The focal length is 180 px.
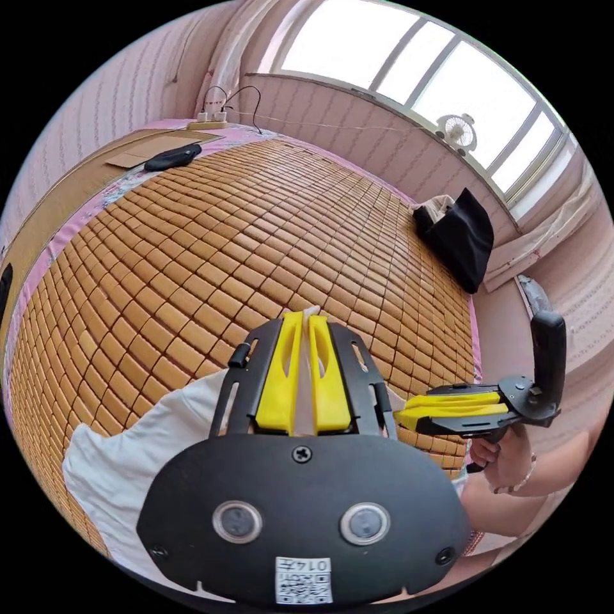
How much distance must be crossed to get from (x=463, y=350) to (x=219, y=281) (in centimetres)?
46.9

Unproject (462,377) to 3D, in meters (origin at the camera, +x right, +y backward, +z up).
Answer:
(0.302, -0.265, -0.127)

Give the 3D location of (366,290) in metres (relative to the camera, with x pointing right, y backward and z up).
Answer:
(0.090, -0.273, 0.035)

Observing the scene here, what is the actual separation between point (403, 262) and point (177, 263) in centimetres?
41.0

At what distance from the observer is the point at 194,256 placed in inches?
8.17

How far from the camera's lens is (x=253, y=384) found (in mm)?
72

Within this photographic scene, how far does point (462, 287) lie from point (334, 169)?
1.846 ft

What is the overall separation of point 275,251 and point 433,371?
317 millimetres

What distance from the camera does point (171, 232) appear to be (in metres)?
0.21

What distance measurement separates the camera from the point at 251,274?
0.22 metres

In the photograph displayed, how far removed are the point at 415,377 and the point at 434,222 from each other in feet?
1.42

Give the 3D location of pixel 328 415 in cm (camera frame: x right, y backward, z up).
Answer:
(0.7, -6.2, -4.0)

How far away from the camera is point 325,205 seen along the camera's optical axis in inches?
13.90

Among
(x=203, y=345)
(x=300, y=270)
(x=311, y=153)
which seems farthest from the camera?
(x=311, y=153)

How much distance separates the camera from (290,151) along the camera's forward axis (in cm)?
48.5

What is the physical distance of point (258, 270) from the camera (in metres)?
0.23

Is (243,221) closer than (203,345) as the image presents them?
No

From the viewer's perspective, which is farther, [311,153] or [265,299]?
[311,153]

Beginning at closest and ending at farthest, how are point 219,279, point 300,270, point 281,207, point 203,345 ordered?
point 203,345
point 219,279
point 300,270
point 281,207

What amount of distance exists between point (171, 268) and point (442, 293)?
519mm

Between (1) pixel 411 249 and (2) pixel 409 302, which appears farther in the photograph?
(1) pixel 411 249

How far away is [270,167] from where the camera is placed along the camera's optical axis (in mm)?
383

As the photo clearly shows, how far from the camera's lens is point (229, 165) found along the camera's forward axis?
0.34m
